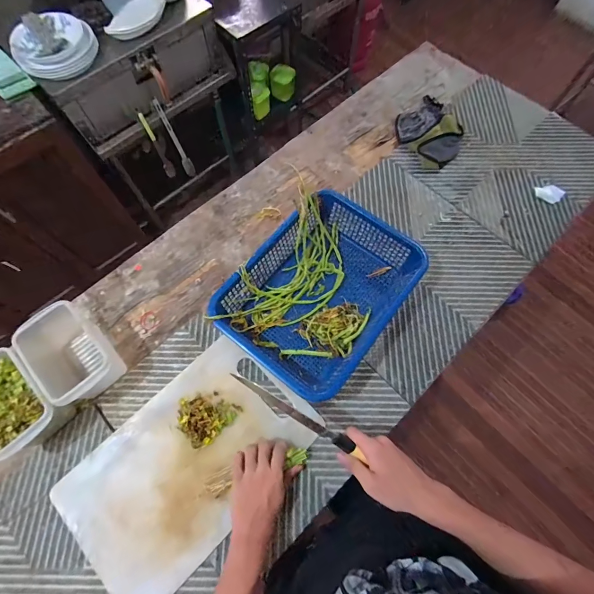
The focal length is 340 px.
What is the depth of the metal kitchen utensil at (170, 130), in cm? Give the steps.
Edges: (154, 98), (193, 177)
Real size ≈ 31.5 cm
Apparent size = √((193 - 154)² + (177 - 98)²) = 88 px
Distance from the camera = focal length × real size / apparent size = 340 × 31.5 / 88 = 121.7 cm
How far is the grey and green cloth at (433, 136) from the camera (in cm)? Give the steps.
Edges: (404, 112), (454, 158)
Real size ≈ 15.6 cm
Apparent size = √((454 - 404)² + (158 - 112)²) = 68 px
Distance from the camera = focal length × real size / apparent size = 340 × 15.6 / 68 = 78.0 cm
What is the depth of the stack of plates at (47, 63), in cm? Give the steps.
Edges: (8, 44), (99, 44)
Real size ≈ 26.2 cm
Apparent size = 99 - 8 = 91 px
Distance from the camera = focal length × real size / apparent size = 340 × 26.2 / 91 = 97.9 cm
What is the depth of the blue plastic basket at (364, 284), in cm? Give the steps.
Edges: (376, 216), (258, 362)
Real size ≈ 34.8 cm
Apparent size = √((376 - 258)² + (362 - 216)²) = 188 px
Distance from the camera = focal length × real size / apparent size = 340 × 34.8 / 188 = 62.9 cm
